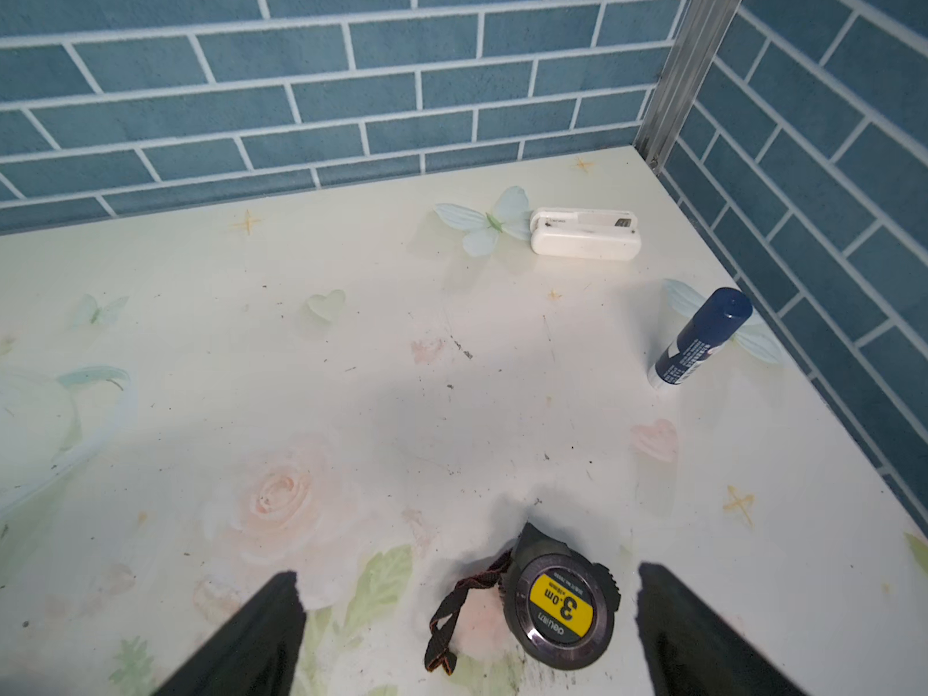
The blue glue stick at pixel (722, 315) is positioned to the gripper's right.
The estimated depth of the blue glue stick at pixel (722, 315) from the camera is 25.3 cm.
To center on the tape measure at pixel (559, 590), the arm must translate right.
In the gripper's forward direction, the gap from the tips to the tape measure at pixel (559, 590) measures 8.1 cm.
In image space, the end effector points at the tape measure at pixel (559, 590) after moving down.
